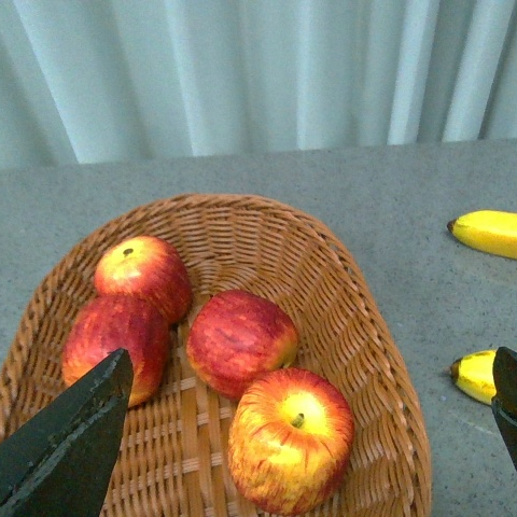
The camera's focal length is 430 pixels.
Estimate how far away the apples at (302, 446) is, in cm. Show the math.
True size ≈ 6.3 cm
Endpoints: (232, 423), (348, 462)
Size in the image = √((348 - 232)² + (462 - 423)²) = 122 px
Depth = focal length × true size / size in the image = 430 × 6.3 / 122 = 22.2 cm
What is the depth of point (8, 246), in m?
0.462
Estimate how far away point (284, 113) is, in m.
0.563
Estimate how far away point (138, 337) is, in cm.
27.2
